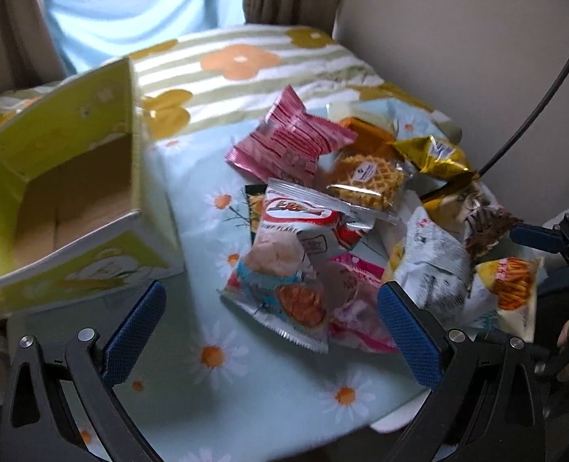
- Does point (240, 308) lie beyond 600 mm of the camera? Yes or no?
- no
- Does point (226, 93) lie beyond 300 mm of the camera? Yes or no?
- yes
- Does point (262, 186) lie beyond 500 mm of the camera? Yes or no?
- no
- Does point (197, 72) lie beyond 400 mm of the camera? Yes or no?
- yes
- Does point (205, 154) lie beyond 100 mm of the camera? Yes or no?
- yes
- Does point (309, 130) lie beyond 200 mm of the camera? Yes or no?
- yes
